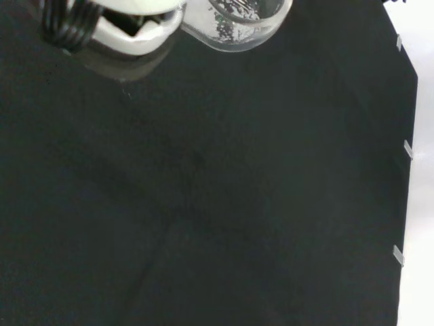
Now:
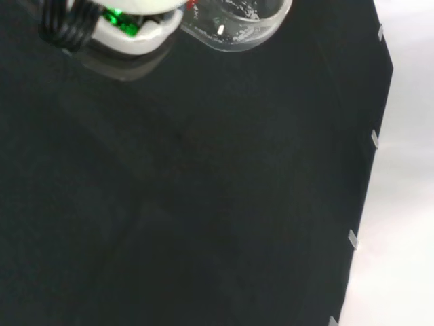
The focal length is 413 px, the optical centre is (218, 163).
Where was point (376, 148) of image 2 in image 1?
[410, 158]
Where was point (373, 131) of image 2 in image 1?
[406, 141]
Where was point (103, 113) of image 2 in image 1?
[121, 142]
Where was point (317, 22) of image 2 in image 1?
[330, 38]
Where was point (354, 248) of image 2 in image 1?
[401, 265]
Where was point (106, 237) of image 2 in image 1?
[134, 265]
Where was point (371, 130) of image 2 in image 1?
[403, 140]
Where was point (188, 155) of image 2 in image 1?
[211, 178]
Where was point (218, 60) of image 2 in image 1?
[232, 82]
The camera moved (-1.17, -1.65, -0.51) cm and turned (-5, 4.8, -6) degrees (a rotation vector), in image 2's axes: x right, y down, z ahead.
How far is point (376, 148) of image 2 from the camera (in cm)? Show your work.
Same point in image 1: (410, 158)
Lens distortion: small
Corrected for the turn = (410, 158) rotated by (5, -4.8, 6) degrees = (371, 140)
Disparity in y = 140 - 148 = -8 px, too small to triangulate
Depth ≈ 92.4 cm
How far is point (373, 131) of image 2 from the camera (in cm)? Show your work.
Same point in image 1: (406, 141)
Lens distortion: small
Corrected for the turn = (406, 141) rotated by (5, -4.8, 6) degrees = (370, 124)
Disparity in y = 124 - 131 = -7 px, too small to triangulate
Depth ≈ 92.1 cm
